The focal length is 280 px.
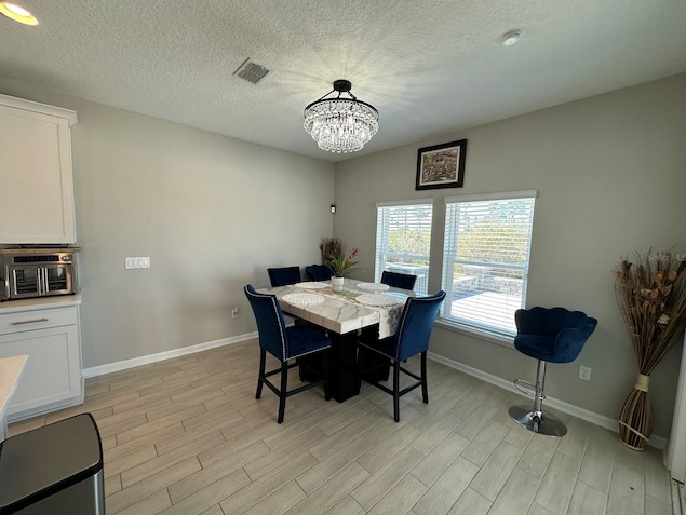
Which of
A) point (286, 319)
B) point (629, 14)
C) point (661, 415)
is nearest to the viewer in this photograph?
point (629, 14)

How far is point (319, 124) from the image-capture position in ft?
6.91

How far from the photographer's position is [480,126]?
9.75 ft

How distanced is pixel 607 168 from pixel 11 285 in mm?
4840

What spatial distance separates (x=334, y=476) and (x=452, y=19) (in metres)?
2.80

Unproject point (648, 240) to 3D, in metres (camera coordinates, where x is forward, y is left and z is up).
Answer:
(2.09, -2.30, 0.13)

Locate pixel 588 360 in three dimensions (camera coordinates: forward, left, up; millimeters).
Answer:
(2354, -2075, -869)

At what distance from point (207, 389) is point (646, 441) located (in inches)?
140

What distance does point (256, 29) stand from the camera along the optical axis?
165cm

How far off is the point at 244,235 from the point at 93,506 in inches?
118

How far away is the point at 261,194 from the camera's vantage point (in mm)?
3905

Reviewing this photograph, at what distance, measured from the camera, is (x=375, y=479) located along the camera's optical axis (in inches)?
68.3

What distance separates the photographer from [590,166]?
233 cm

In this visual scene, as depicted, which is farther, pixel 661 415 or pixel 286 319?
pixel 286 319

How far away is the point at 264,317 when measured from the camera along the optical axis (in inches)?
89.2

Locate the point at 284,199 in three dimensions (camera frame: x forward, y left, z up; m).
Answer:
(4.16, 0.88, 0.88)

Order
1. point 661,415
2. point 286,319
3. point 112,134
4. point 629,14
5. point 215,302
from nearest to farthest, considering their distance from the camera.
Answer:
1. point 629,14
2. point 661,415
3. point 112,134
4. point 215,302
5. point 286,319

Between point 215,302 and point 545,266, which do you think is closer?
point 545,266

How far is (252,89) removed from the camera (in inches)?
92.1

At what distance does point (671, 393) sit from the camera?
2015mm

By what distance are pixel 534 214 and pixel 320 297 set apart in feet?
7.14

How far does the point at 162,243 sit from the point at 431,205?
10.5 feet

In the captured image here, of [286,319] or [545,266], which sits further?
[286,319]
